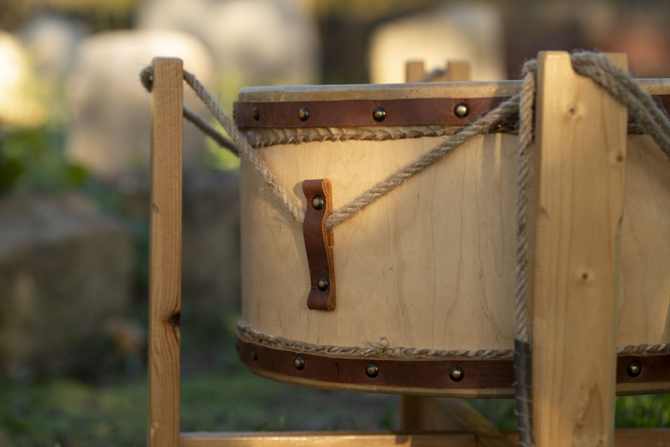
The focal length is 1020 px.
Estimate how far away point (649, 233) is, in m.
0.82
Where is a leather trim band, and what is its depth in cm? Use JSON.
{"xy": [362, 111], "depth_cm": 83.7}
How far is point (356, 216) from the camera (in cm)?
84.6
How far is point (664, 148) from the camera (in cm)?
79.8
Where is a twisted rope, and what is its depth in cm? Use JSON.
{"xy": [234, 136], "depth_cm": 89.5}
